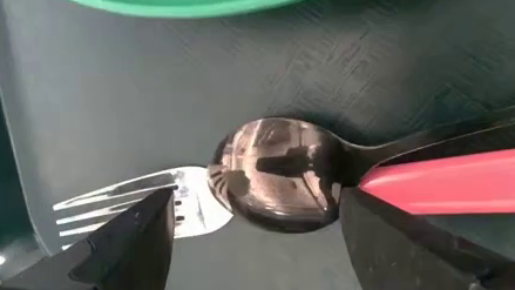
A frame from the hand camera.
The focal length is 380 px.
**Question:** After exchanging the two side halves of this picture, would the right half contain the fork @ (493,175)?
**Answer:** No

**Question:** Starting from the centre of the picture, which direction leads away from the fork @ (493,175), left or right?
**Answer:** Left

